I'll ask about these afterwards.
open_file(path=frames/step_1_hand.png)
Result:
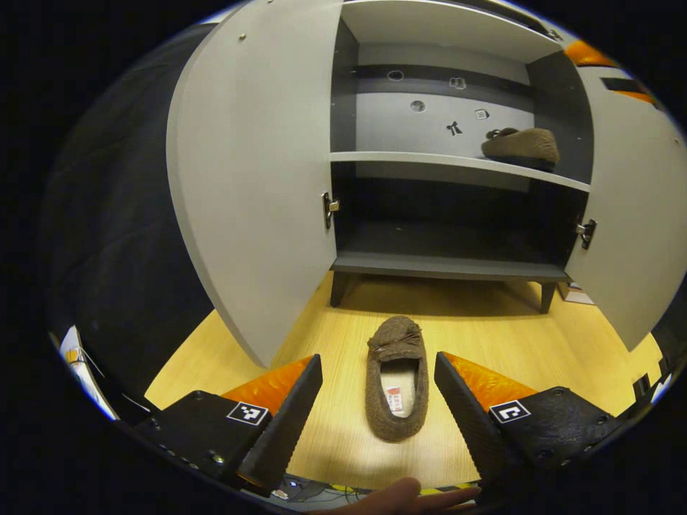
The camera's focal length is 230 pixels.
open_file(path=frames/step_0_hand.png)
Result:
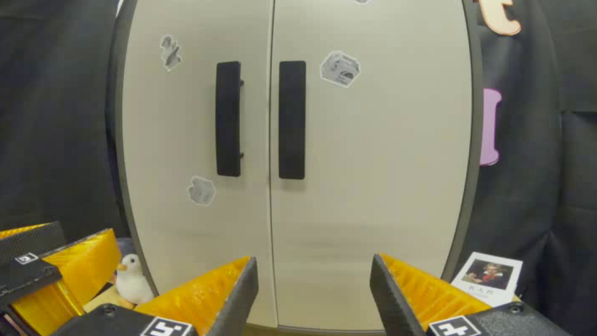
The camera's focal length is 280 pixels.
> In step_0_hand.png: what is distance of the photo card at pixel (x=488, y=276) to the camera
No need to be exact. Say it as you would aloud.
Forty-nine centimetres
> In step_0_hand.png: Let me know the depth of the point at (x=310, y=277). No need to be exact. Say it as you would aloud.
Thirty-four centimetres
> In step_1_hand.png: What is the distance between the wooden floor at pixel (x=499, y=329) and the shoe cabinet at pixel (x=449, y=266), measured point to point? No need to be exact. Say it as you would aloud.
Eighteen centimetres
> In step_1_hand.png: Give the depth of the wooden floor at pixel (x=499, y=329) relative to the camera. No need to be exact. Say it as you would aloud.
Thirty-four centimetres
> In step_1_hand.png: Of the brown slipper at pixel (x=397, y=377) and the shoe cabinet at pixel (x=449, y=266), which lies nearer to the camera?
The brown slipper
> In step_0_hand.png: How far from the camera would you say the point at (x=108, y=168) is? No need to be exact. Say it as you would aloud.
Seventy-six centimetres
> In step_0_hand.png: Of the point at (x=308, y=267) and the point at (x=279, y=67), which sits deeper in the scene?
The point at (x=308, y=267)
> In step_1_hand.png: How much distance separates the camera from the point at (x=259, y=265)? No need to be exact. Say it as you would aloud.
Nineteen centimetres
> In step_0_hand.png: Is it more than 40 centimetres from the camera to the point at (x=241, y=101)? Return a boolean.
False
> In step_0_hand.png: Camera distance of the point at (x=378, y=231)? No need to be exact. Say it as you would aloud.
Thirty-one centimetres
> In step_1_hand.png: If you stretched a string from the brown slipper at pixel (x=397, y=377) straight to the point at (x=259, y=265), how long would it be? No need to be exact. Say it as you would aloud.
Twenty-two centimetres
